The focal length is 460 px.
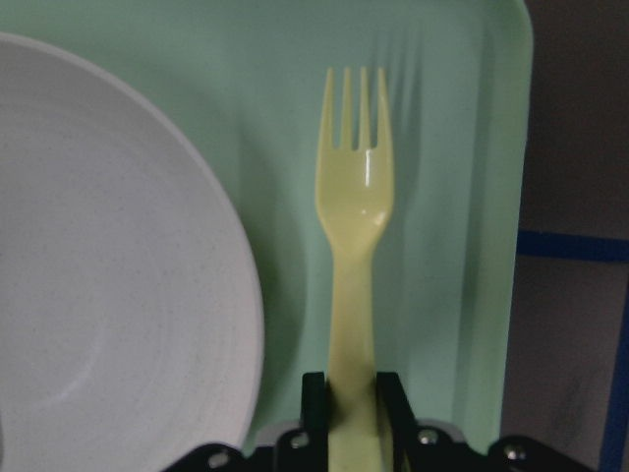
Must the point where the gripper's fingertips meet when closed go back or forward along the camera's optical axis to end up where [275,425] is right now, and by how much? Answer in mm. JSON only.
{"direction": "back", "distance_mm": 26}

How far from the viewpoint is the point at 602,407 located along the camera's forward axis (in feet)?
0.60

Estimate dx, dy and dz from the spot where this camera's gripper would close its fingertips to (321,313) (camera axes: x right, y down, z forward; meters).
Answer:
(-0.010, -0.028, 0.017)

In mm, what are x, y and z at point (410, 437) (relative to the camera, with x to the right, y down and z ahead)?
(24, 50, 114)

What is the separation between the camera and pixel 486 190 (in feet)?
0.58

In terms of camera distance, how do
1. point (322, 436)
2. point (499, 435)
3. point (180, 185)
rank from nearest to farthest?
point (322, 436) → point (180, 185) → point (499, 435)

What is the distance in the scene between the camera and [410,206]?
176 mm

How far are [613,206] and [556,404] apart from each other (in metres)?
0.08

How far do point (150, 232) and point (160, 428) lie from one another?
74 mm

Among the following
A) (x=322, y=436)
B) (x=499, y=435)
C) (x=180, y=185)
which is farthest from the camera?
(x=499, y=435)

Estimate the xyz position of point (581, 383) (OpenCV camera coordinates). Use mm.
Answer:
(106, 59, 182)

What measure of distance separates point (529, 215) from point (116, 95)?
0.511 ft

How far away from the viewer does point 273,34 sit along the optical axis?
6.70 inches

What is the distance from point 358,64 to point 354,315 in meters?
0.09

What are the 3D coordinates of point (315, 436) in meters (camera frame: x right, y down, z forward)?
(0.000, 0.051, 0.117)

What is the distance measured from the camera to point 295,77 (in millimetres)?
172

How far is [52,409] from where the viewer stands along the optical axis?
0.566 feet

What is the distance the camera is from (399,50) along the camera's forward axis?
0.567 ft

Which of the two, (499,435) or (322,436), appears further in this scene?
(499,435)

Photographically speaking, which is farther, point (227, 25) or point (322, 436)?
point (227, 25)

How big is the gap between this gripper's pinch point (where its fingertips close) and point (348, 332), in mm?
26

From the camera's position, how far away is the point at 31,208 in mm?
167

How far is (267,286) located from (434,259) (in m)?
0.07

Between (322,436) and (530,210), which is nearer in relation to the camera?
(322,436)

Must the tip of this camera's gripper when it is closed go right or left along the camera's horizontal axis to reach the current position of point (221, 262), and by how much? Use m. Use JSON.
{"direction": "left", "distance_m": 0.046}

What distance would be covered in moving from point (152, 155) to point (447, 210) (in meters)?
0.11

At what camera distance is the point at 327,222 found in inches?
6.48
